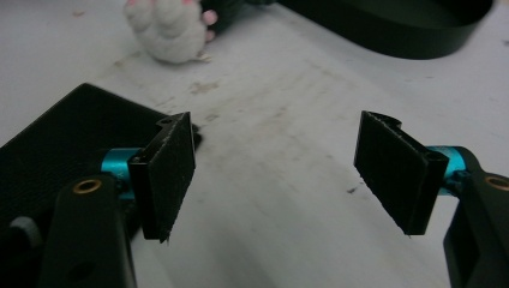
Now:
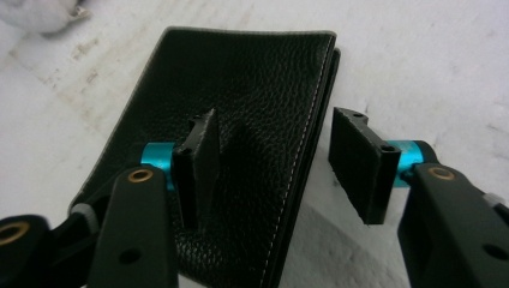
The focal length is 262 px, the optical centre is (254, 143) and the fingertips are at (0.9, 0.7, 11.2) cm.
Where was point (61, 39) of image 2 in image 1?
[177, 70]
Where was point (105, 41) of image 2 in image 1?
[225, 88]
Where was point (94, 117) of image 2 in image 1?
[216, 155]
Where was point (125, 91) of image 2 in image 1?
[250, 142]
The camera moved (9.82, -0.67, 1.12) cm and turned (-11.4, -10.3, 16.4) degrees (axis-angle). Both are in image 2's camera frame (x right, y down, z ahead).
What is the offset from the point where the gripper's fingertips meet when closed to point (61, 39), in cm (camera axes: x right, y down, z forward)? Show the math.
In image 1: (177, 70)
Lens distortion: small
With the camera's turn undone = (177, 70) rotated by (11.4, 10.3, -16.4) degrees = (197, 35)
Disparity in x = 197 − 61 = 136 px
Pixels from centre = 197 − 254 = -57 px
Depth = (focal length × move right − pixels from centre × move ahead) ÷ disparity = (262 × 9.82 − (-57) × 1.12) ÷ 136 = (2572.84 − (-63.84)) ÷ 136 = 2636.68 ÷ 136 = 19.4 cm
Right of the camera ≈ -14.4 cm
Down from the camera ≈ -7.8 cm
From the fingertips = (right, down, depth) − fingertips = (-14.4, -7.8, 19.4) − (0.9, 0.7, 11.2) = (-15.3, -8.5, 8.2) cm
Would closing now pinch that exact spot? no
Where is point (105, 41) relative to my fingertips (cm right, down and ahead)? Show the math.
In image 1: (225, 88)
Lens distortion: small
With the camera's turn undone = (225, 88) rotated by (11.4, 10.3, -16.4) degrees = (249, 36)
Disparity in x = 249 − 105 = 144 px
Pixels from centre = 249 − 254 = -5 px
Depth = (focal length × move right − pixels from centre × move ahead) ÷ disparity = (262 × 9.82 − (-5) × 1.12) ÷ 144 = (2572.84 − (-5.6)) ÷ 144 = 2578.44 ÷ 144 = 17.9 cm
Right of the camera ≈ -10.3 cm
Down from the camera ≈ -7.1 cm
From the fingertips = (right, down, depth) − fingertips = (-10.3, -7.1, 17.9) − (0.9, 0.7, 11.2) = (-11.2, -7.8, 6.7) cm
Would closing now pinch that exact spot? no
